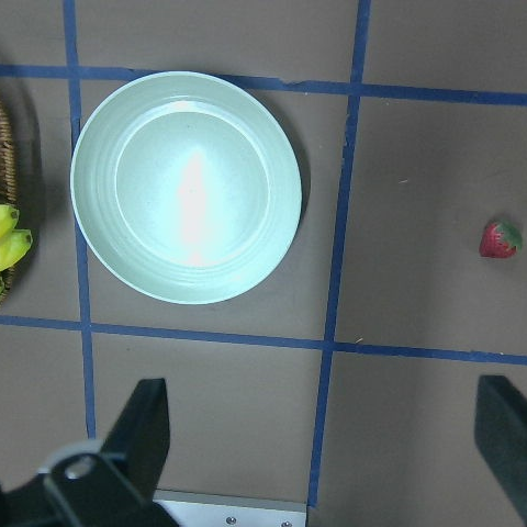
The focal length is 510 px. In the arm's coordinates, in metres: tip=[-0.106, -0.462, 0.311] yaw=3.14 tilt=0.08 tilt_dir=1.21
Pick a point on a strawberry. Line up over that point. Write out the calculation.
Strawberry: pixel (501, 242)
Spot straight below the gripper: (315, 208)
Gap right in the picture ≈ 0.154 m
Gap up in the picture ≈ -0.025 m
Picture right, in the arm's axes = (cos(yaw), sin(yaw)) = (cos(3.14), sin(3.14)) = (-1.000, 0.002)
Picture up, in the arm's axes = (-sin(yaw), cos(yaw)) = (-0.002, -1.000)
Move = gap right · picture right + gap up · picture up = 0.154 · (-1.000, 0.002) + (-0.025) · (-0.002, -1.000) = (-0.154, 0.025) m
Goal = tip + move = (-0.106, -0.462) + (-0.154, 0.025) = (-0.260, -0.437) m
Distance to move = √((-0.154)² + 0.025²) = 0.156 m
Lined up before moving (within 0.02 m)? 0.156 ≥ 0.02, so no
